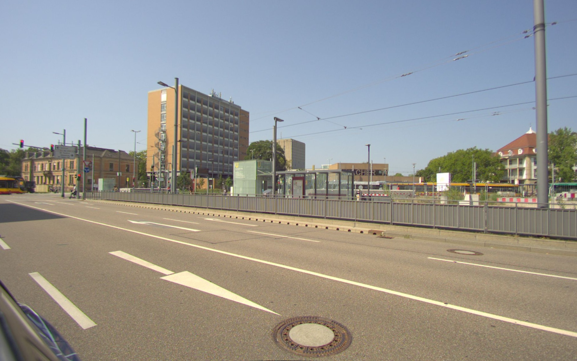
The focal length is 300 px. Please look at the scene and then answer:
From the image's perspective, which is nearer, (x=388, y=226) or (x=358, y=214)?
(x=388, y=226)

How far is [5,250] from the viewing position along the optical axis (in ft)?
22.8

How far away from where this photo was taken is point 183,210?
1950 cm

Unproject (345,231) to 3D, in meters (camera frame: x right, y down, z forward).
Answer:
(2.29, 1.89, 11.16)

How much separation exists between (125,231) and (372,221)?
28.6ft

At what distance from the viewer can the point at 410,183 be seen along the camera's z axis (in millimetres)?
59883

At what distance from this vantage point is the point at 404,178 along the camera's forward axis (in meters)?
74.0

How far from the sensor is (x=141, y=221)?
42.4ft

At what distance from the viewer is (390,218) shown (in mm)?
10704

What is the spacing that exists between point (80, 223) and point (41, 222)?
1984mm

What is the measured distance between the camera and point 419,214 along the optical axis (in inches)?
399

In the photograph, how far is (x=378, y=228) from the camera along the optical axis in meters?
10.9

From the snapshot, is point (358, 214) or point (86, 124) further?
point (86, 124)

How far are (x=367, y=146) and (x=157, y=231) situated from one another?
56.1ft

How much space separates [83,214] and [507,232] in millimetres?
18434

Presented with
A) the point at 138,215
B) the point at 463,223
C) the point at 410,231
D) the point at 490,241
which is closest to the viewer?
the point at 490,241

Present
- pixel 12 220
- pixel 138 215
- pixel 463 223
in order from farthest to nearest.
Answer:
1. pixel 138 215
2. pixel 12 220
3. pixel 463 223

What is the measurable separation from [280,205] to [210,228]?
13.6 feet

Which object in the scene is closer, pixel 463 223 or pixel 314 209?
pixel 463 223

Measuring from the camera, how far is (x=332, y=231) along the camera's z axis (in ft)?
36.8

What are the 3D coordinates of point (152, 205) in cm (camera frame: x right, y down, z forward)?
(-993, 190, 2262)

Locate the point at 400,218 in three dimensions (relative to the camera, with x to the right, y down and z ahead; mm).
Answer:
(4095, 1321, 10524)

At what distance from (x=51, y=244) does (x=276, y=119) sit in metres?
10.2
